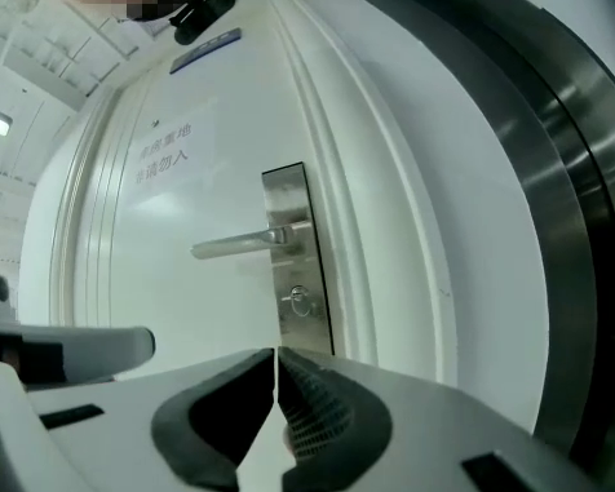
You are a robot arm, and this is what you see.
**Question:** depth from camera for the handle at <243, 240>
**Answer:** About 21.6 cm.

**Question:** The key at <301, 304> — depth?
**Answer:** About 25.0 cm.

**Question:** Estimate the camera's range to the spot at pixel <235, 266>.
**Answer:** About 28.1 cm.

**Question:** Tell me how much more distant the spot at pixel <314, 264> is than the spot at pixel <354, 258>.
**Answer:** About 3.5 cm.

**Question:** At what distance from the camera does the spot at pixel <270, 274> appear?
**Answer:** About 26.9 cm.

